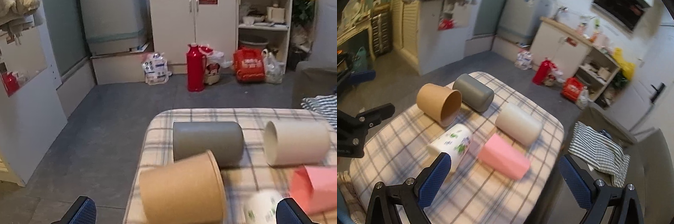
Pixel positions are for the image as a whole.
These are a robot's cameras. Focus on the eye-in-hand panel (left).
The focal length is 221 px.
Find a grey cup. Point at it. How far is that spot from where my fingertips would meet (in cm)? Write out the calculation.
Where the fingertips would meet: pixel (184, 193), depth ≈ 13.1 cm
Grey cup: pixel (208, 142), depth ≈ 30.8 cm
Ahead = object depth - fingertip depth = 30.8 - 13.1 = 17.7 cm
Right of the fingertips ≈ 3.3 cm
Down from the fingertips ≈ -2.6 cm
Straight-line distance = sqrt(ahead^2 + right^2 + down^2) = sqrt(17.7^2 + 3.3^2 + (-2.6)^2) = 18.2 cm
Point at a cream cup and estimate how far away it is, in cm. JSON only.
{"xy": [297, 142], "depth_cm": 29.9}
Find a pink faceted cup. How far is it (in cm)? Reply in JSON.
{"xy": [322, 189], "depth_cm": 23.0}
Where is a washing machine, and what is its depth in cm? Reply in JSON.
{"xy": [111, 3], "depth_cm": 145.5}
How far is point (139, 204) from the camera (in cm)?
29.8
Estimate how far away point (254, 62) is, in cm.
166.0
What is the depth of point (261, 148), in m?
0.38
